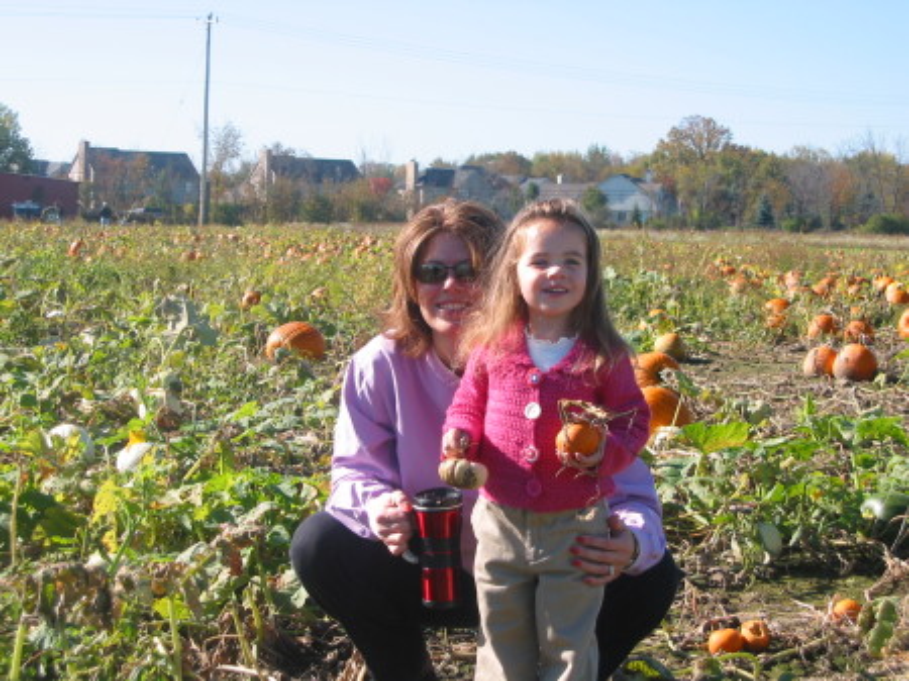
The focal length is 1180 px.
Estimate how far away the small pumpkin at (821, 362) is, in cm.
640.2
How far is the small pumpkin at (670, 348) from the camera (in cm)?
683.6
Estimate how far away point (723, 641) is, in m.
2.775
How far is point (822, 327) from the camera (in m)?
7.516
